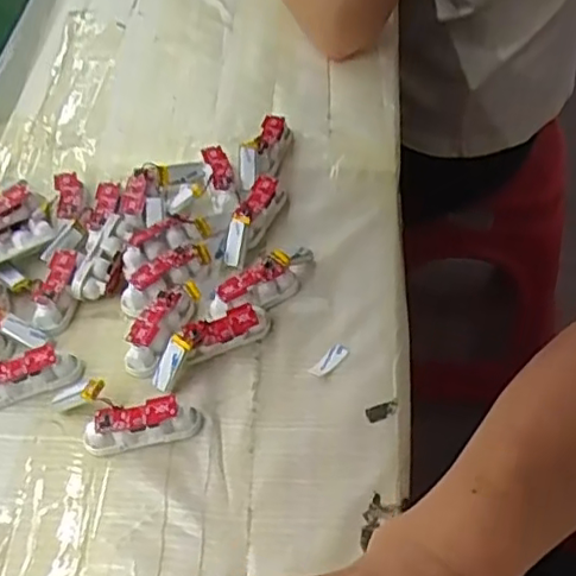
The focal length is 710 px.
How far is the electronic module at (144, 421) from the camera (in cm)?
39.1
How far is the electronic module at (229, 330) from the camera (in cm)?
42.5
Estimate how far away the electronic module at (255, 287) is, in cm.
44.9
